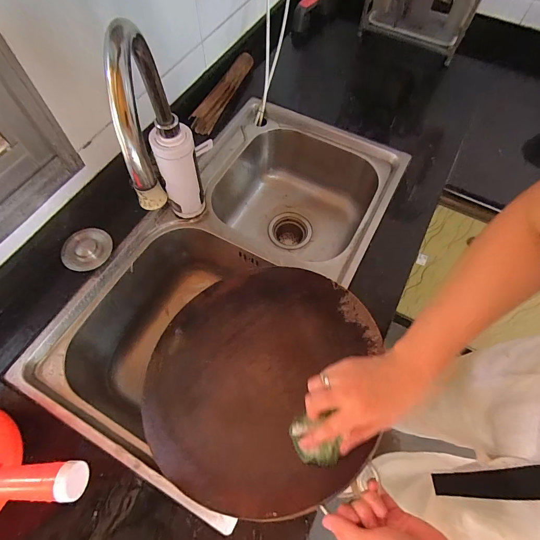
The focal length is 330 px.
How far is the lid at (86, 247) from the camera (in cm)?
57.8
